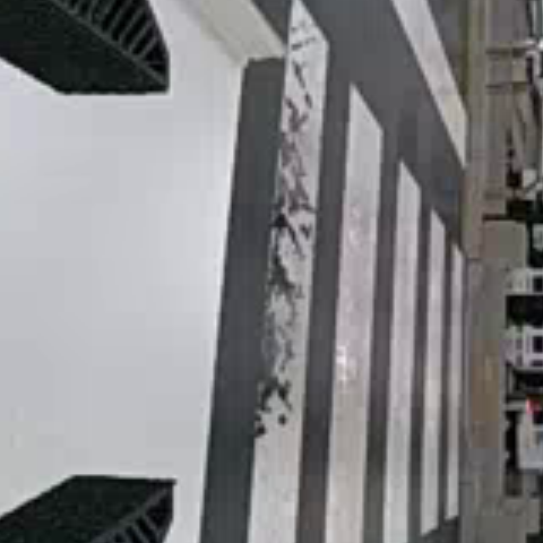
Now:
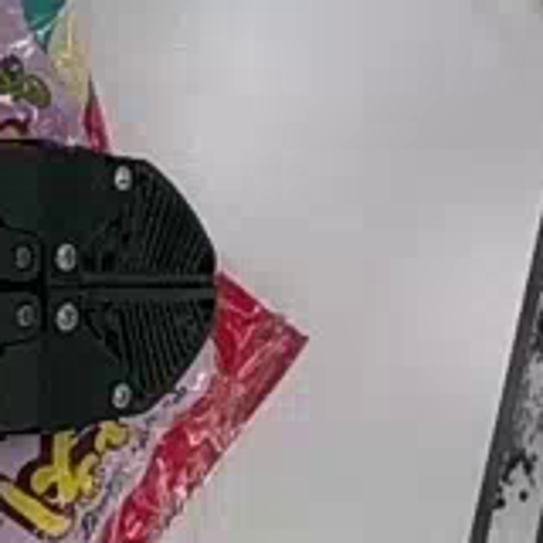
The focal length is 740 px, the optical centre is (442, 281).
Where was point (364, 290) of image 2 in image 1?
[97, 267]
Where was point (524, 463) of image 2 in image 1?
[278, 390]
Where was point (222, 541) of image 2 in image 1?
[25, 446]
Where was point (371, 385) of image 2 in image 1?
[113, 332]
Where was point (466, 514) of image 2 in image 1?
[202, 414]
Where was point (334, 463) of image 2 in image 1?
[95, 388]
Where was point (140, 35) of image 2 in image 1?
out of view
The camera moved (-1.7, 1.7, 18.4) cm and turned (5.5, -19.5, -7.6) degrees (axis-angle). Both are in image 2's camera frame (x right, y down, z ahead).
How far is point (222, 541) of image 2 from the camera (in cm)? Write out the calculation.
Match in image 1: (25, 446)
Lens distortion: small
Corrected for the turn = (25, 446) rotated by (-5.5, 19.5, 7.6) degrees = (287, 462)
Shift in y = 462 - 541 = -79 px
Pixels from centre = 462 - 281 = 181 px
Depth = (focal length · move down - pixels from centre · move ahead) / shift = (740 · 1.7 - 181 · 18.4) / (-79) = (1258 - 3330.4) / (-79) = -2072.4 / (-79) = 26.2 cm
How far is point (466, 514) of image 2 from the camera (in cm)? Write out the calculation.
Match in image 1: (202, 414)
Lens distortion: small
Corrected for the turn = (202, 414) rotated by (-5.5, 19.5, 7.6) degrees = (440, 464)
Shift in y = 464 - 514 = -50 px
Pixels from centre = 464 - 281 = 183 px
Depth = (focal length · move down - pixels from centre · move ahead) / shift = (740 · 1.7 - 183 · 18.4) / (-50) = (1258 - 3367.2) / (-50) = -2109.2 / (-50) = 42.2 cm
